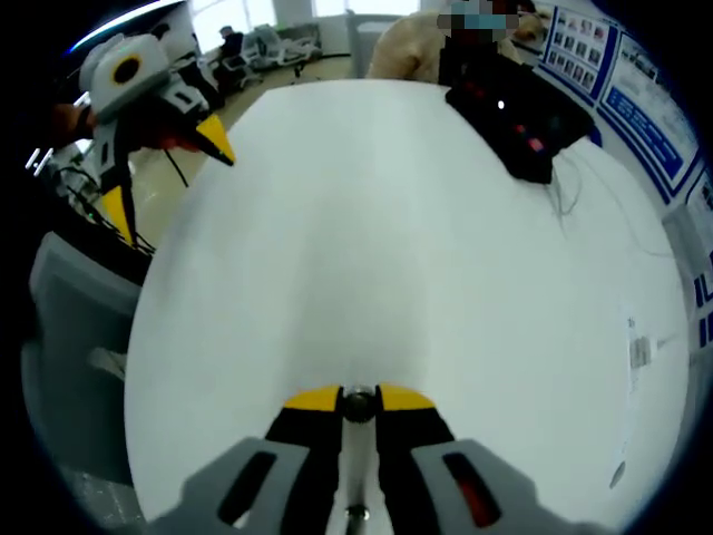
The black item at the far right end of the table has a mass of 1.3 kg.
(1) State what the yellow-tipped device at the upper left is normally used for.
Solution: It is a gripper, normally used for grasping and picking up objects.
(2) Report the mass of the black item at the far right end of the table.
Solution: The black item has a mass of 1.3 kg.
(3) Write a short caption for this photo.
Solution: A fisheye view from a gripper over a mostly bare white table in a bright room, with a second gripper off to the left.
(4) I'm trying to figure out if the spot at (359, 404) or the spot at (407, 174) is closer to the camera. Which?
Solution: the spot at (359, 404)
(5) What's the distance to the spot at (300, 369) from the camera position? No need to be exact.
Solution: 15 centimeters
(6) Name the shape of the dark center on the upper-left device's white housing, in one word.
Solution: Round
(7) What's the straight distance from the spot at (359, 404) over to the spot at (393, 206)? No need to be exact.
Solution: 16 centimeters
